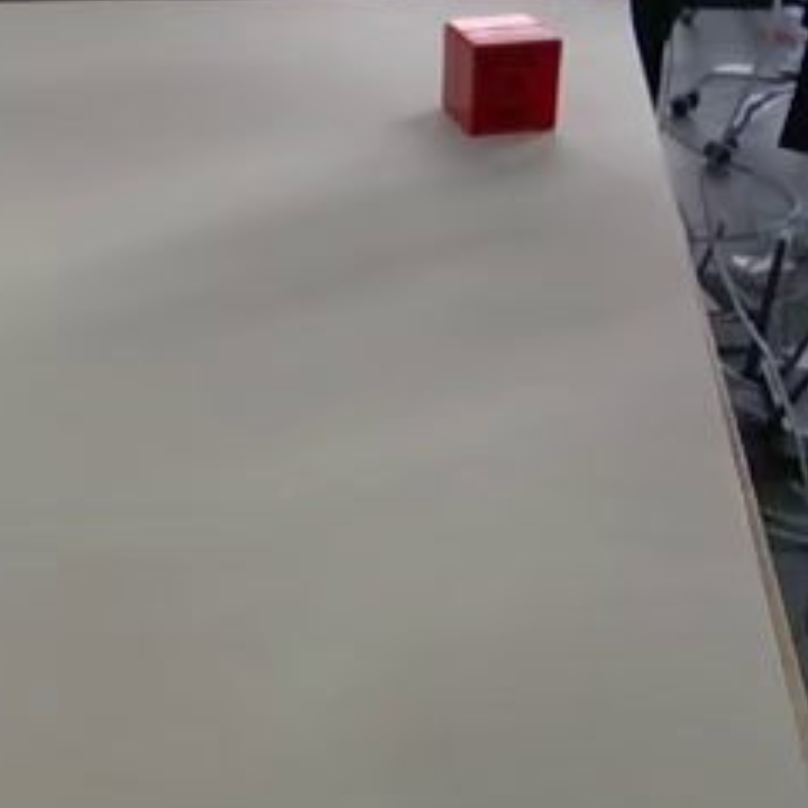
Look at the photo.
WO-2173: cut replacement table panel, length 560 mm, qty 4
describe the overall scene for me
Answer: A mostly bare, pale grey tabletop fills the view, with a shiny red cube near its far end. Past the right edge of the table, the floor is cluttered with cables and some dark equipment.
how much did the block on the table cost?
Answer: Can't tell from a photo.
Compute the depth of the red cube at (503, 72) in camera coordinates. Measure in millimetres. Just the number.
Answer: 458
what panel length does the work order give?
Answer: 560 mm
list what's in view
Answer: red cube, pale tabletop, cables, dark equipment on the floor
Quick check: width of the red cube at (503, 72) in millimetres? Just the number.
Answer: 42
